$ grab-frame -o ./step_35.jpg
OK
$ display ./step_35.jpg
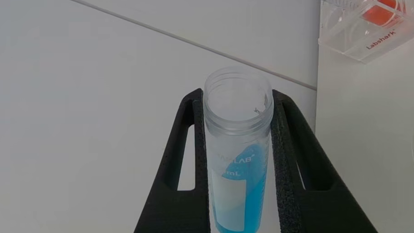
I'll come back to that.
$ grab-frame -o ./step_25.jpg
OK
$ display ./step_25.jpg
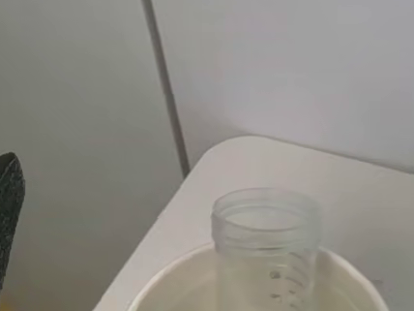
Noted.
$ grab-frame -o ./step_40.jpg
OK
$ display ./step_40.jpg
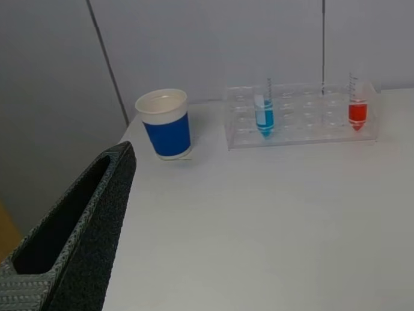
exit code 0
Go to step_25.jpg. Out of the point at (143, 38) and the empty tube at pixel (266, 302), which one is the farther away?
point at (143, 38)
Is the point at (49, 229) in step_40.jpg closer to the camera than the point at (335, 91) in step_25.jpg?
Yep.
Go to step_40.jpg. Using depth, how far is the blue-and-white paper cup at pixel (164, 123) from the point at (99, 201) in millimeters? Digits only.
498
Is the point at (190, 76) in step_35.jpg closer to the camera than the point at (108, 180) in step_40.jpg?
Nope.
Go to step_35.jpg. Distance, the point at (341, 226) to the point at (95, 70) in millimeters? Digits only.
351
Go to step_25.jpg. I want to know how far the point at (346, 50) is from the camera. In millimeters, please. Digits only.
310
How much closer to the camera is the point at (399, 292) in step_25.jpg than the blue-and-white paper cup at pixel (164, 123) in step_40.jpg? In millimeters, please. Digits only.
295
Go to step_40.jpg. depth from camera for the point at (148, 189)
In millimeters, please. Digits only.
587
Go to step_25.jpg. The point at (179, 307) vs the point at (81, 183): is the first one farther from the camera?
Nope.
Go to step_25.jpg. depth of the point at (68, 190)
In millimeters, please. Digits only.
580
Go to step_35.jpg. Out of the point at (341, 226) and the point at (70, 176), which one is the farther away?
point at (70, 176)
